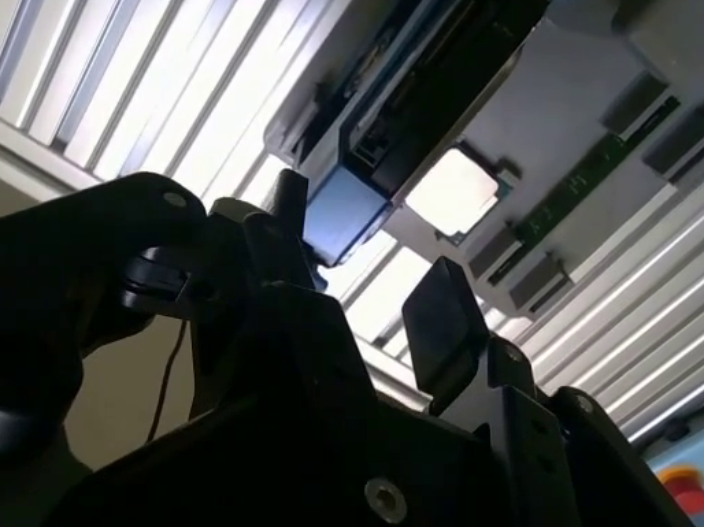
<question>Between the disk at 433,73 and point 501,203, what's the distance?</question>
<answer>My estimate is 186 mm.</answer>
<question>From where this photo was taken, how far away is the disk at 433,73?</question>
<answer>Roughly 147 mm from the viewpoint.</answer>
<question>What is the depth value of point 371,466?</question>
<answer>68 mm, roughly.</answer>
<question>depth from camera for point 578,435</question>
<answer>Depth: 108 mm.</answer>
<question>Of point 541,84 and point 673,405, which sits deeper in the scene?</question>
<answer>Point 673,405, by depth.</answer>
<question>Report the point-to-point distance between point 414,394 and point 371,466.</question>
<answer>Close to 350 mm.</answer>
